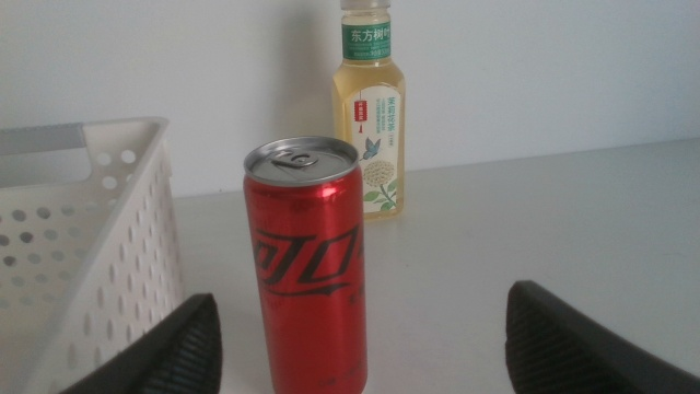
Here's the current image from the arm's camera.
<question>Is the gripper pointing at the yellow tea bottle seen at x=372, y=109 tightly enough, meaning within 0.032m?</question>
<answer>Yep</answer>
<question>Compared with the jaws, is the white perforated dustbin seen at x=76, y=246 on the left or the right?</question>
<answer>Left, as far as I can tell.</answer>
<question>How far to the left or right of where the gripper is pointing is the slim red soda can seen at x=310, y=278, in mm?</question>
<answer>Close to 23mm left.</answer>
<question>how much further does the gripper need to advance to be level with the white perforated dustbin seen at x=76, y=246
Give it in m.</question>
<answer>Close to 0.215m.</answer>
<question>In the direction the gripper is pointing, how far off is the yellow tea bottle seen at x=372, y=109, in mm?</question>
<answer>The yellow tea bottle seen at x=372, y=109: 318mm.</answer>
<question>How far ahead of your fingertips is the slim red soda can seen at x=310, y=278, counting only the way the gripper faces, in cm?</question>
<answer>Roughly 10.4cm ahead of the tips.</answer>
